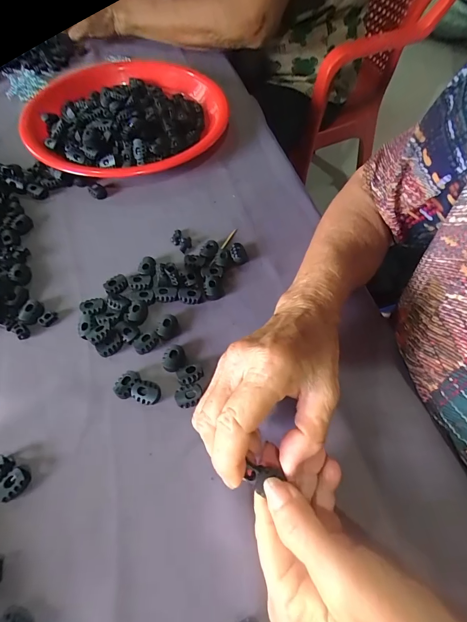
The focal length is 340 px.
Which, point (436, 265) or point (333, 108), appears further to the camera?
point (333, 108)

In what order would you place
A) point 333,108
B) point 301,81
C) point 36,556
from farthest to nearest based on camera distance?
point 333,108, point 301,81, point 36,556

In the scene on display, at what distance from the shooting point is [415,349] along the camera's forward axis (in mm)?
260

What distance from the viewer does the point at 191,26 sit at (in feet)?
1.693

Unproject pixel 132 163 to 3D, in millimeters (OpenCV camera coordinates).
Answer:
(-115, -168, 386)

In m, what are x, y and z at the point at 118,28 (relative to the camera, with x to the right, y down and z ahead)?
(-0.186, -0.457, 0.552)

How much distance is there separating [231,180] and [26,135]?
0.793 feet

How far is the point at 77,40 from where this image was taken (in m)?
0.564

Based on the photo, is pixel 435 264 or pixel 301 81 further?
pixel 301 81

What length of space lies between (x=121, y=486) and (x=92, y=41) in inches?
26.35

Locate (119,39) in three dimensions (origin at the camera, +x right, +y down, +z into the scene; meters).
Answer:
(-0.189, -0.452, 0.567)

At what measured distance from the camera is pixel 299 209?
0.396 meters

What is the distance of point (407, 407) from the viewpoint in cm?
27.5

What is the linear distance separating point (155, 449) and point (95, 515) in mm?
56

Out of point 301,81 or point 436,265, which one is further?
point 301,81

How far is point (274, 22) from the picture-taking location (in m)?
0.515

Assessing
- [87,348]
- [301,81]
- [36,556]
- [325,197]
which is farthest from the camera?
[325,197]

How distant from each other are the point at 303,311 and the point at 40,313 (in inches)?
9.22

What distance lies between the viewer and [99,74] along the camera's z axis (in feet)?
1.556

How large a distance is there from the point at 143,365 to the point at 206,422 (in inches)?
4.43

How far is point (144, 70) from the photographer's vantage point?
486 millimetres

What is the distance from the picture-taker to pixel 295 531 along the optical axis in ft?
0.556

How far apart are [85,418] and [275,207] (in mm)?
294
